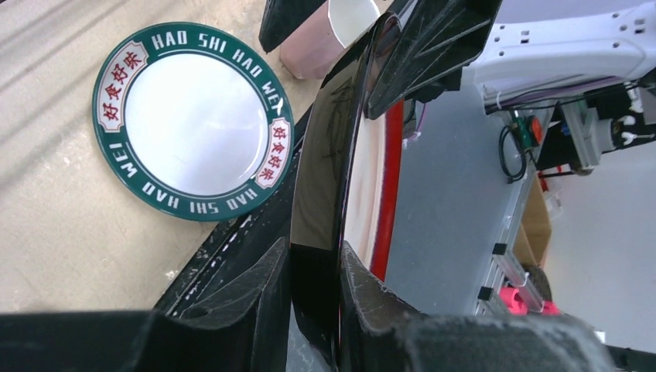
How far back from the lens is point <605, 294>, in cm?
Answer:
~193.0 centimeters
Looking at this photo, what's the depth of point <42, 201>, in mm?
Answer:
~269 millimeters
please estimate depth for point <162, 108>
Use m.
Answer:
~0.325 meters
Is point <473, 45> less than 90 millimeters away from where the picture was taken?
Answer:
no
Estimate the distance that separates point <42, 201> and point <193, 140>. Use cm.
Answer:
~13.3 centimeters
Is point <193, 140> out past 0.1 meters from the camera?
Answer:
yes
